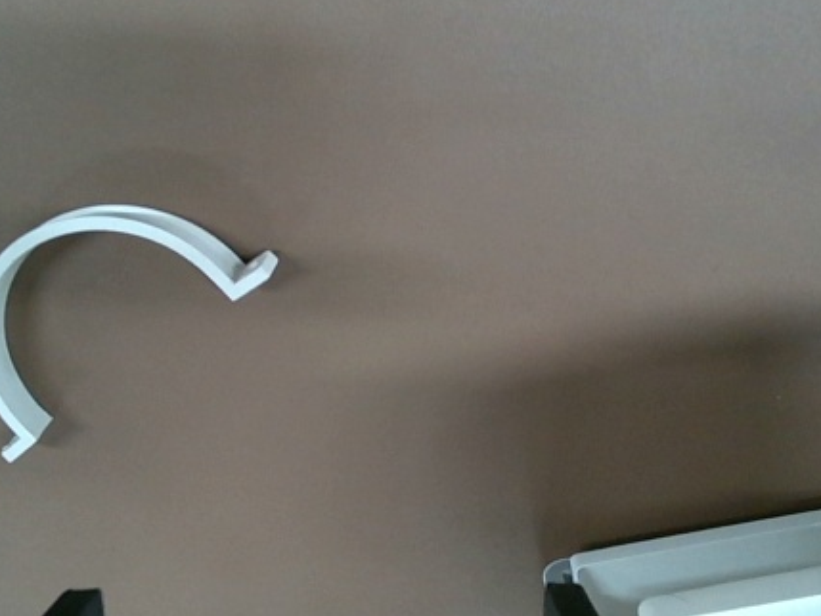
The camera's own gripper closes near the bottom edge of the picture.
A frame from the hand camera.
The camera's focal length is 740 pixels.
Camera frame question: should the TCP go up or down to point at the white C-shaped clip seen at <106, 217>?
Up.

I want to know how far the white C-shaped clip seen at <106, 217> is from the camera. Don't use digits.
Thirty-eight centimetres.

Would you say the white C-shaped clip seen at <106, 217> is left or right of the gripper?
Left.

